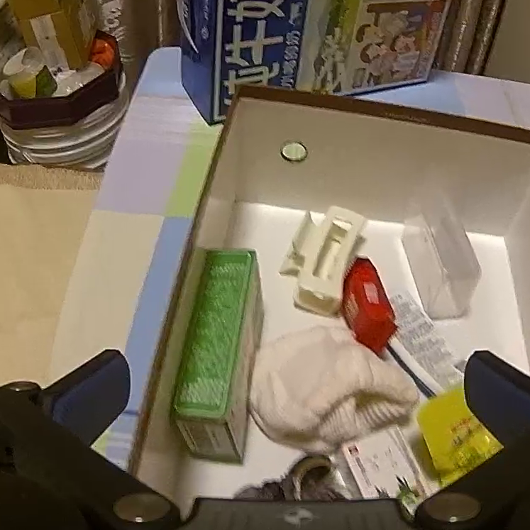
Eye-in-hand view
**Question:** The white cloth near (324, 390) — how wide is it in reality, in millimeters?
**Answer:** Somewhere near 82 millimeters.

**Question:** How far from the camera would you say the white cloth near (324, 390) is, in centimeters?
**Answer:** 28.2 centimeters.

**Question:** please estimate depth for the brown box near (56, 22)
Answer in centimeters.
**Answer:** The brown box near (56, 22) sits about 86.2 centimeters away.

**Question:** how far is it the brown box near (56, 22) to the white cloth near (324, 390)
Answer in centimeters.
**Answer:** About 88.1 centimeters apart.

